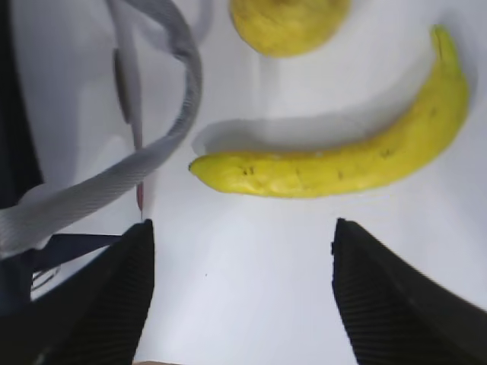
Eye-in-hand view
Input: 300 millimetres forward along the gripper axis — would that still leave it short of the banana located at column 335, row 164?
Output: no
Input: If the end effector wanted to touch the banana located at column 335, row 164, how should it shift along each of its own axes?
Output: right by 70 millimetres, down by 36 millimetres and forward by 145 millimetres
